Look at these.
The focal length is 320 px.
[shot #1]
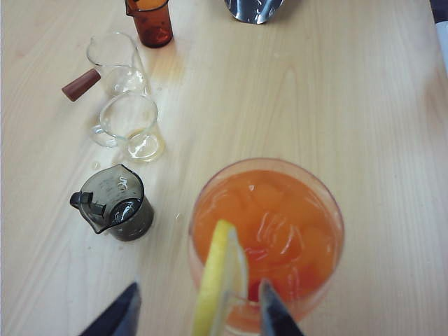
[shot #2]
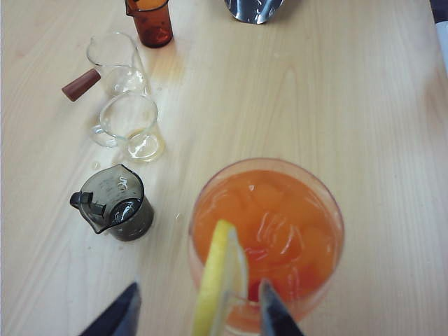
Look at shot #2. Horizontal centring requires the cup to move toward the right.
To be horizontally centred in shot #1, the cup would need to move right.
